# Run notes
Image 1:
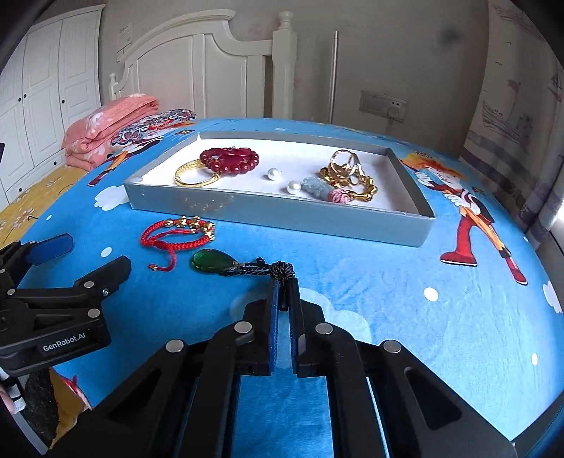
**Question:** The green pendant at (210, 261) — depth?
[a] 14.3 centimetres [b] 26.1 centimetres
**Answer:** a

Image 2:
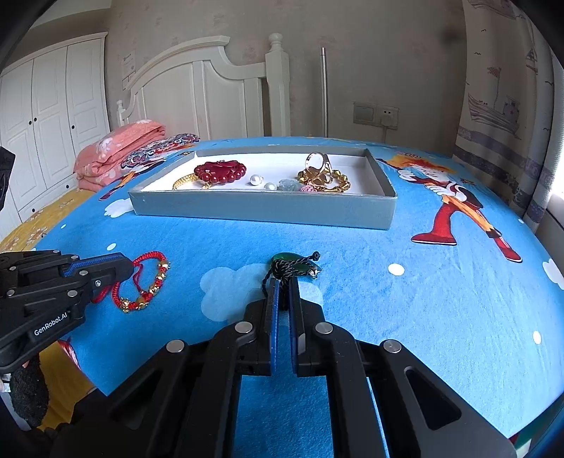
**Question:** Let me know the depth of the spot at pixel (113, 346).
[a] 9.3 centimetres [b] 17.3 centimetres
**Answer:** a

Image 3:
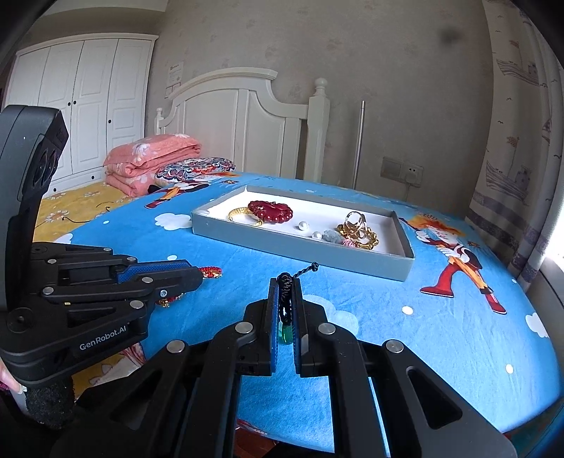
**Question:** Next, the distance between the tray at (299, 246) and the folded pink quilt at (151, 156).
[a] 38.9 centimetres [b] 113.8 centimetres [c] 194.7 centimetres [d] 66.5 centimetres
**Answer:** b

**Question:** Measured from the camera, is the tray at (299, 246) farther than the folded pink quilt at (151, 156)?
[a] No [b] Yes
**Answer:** a

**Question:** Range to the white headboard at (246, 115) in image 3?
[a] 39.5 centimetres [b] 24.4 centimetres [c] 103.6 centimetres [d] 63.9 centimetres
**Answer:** c

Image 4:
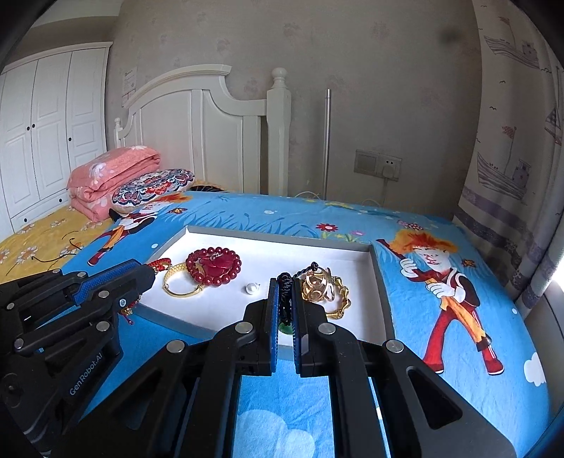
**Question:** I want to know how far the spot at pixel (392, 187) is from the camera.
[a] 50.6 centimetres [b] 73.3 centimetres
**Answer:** b

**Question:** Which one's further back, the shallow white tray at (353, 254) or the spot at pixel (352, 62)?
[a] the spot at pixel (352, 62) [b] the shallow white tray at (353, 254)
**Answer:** a

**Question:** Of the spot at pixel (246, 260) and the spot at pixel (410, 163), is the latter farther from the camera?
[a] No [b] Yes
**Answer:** b

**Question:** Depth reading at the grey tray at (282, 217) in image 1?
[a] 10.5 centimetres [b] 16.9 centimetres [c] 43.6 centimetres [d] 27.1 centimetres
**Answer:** b

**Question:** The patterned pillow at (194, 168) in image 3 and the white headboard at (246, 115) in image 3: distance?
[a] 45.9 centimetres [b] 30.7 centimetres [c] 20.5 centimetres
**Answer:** a

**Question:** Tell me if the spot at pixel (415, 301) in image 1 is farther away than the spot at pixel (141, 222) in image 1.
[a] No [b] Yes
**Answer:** a

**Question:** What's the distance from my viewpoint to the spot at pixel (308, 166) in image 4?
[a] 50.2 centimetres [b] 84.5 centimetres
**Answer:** b

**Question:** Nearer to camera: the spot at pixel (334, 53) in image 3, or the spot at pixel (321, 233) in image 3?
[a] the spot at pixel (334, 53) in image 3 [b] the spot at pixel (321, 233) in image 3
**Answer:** b

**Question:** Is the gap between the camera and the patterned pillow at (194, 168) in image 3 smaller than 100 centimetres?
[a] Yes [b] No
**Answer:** a

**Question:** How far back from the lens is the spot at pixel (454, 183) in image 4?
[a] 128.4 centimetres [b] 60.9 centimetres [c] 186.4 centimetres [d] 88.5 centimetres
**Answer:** b

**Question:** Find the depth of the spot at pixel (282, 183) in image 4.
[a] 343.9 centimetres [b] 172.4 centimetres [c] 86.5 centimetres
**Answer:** c

